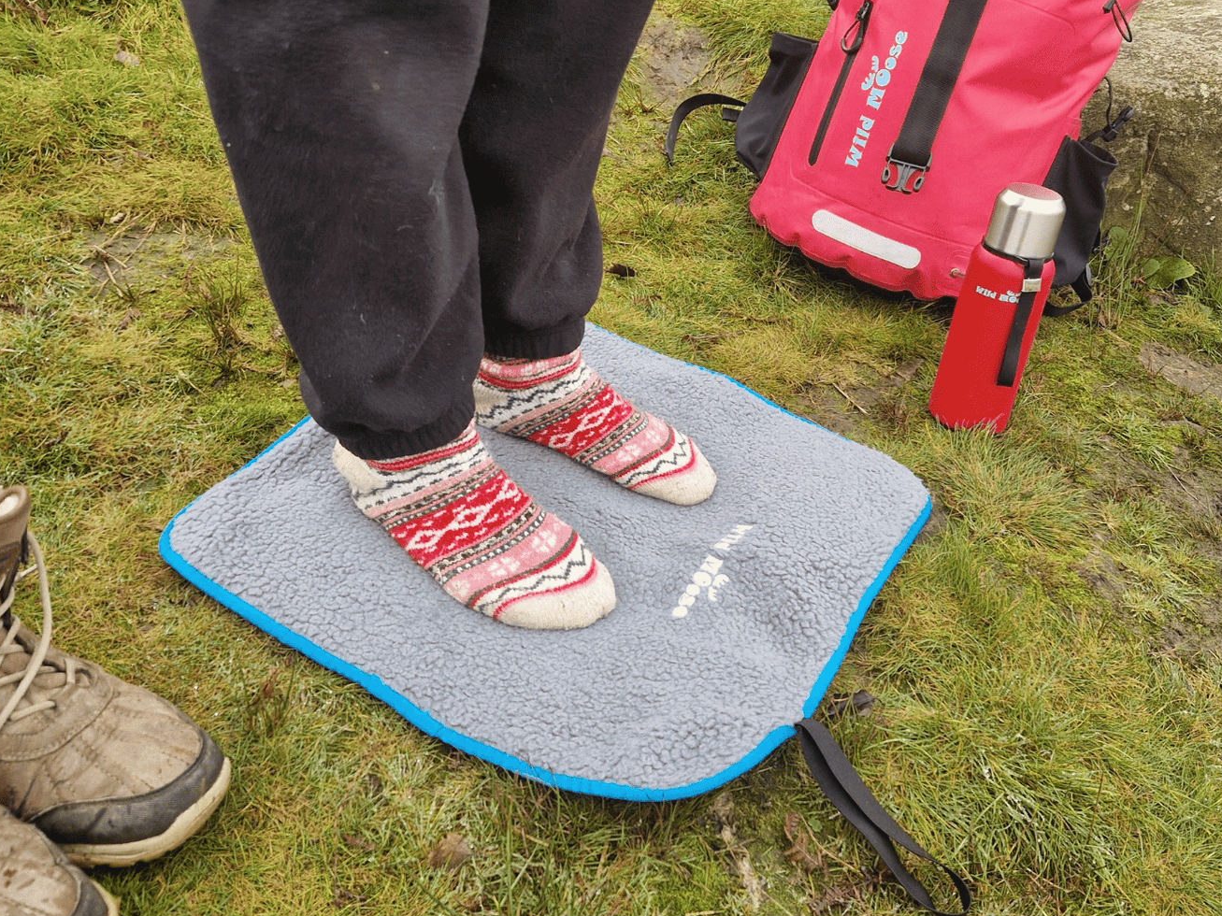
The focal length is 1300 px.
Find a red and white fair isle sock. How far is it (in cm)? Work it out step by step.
Location: (482, 533)
Endpoints: (335, 447), (608, 612)
Size in pixels = sqrt((608 - 335)^2 + (612 - 447)^2) = 319 px
True size ≈ 22.8 cm
Depth = focal length * true size / size in pixels = 1300 * 22.8 / 319 = 92.9 cm
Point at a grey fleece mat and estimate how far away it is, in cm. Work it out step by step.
Location: (675, 581)
Endpoints: (166, 560), (885, 577)
Size in pixels = sqrt((885 - 166)^2 + (577 - 560)^2) = 719 px
True size ≈ 52.2 cm
Depth = focal length * true size / size in pixels = 1300 * 52.2 / 719 = 94.4 cm
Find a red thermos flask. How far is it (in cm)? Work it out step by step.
Location: (999, 309)
Endpoints: (961, 425), (1037, 184)
Size in pixels = sqrt((1037 - 961)^2 + (425 - 184)^2) = 253 px
True size ≈ 22.4 cm
Depth = focal length * true size / size in pixels = 1300 * 22.4 / 253 = 115.1 cm
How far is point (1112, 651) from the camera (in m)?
0.982
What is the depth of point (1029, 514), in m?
1.102
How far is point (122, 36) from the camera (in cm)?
159.4
